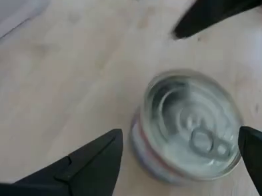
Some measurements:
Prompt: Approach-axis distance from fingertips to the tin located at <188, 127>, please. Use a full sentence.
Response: In the gripper's forward direction, the gap from the tips to the tin located at <188, 127> measures 5.3 centimeters.

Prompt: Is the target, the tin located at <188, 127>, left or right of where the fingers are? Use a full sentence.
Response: The tin located at <188, 127> lies to the gripper's right.

